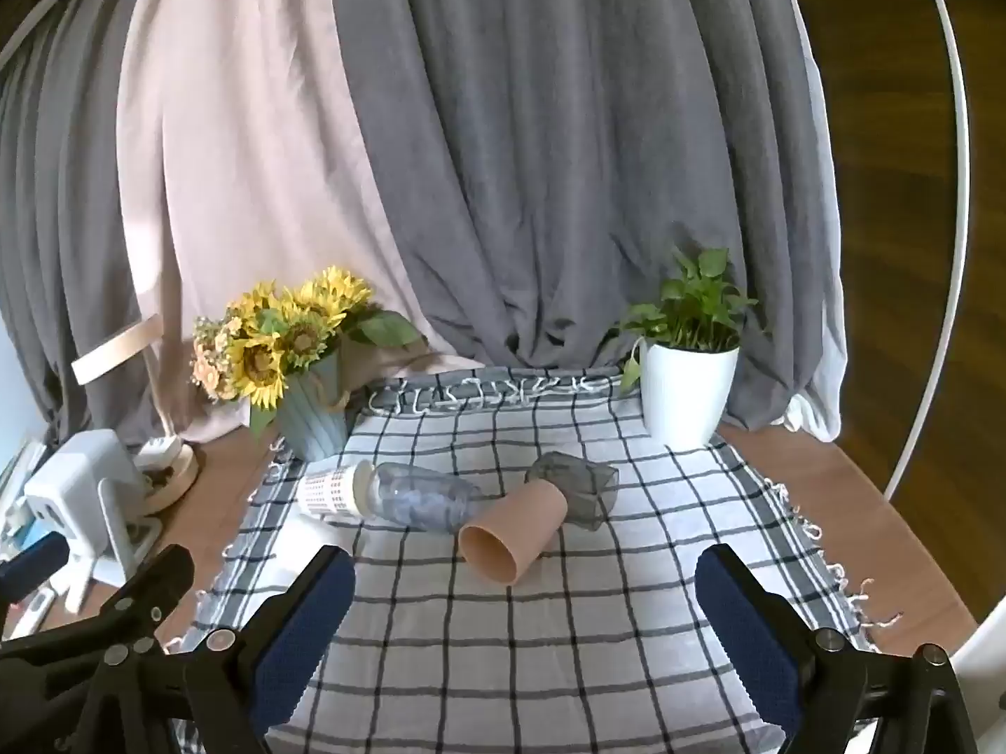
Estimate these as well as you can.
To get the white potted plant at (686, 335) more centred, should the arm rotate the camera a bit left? no
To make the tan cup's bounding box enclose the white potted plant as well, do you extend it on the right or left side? right
